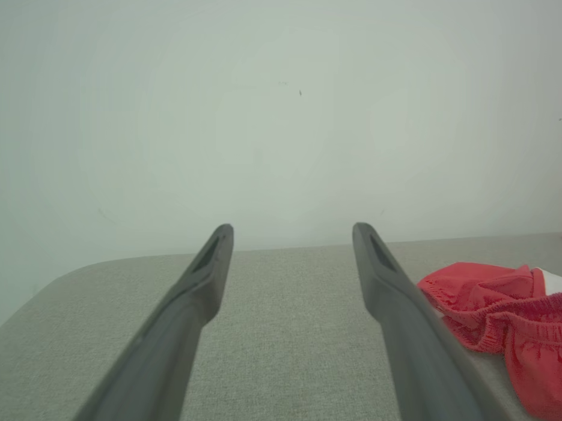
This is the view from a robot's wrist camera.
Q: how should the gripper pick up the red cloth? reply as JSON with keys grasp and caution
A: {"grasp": "pinch a raised fold between the fingers", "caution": "lift slowly, the fabric is soft and will change shape"}
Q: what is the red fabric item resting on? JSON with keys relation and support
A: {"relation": "on", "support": "grey flat surface"}
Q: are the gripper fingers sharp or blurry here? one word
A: Blurry
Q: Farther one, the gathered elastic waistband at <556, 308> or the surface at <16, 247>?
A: the surface at <16, 247>
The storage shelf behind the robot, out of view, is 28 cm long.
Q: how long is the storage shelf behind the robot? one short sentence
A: The storage shelf is 28 cm long.
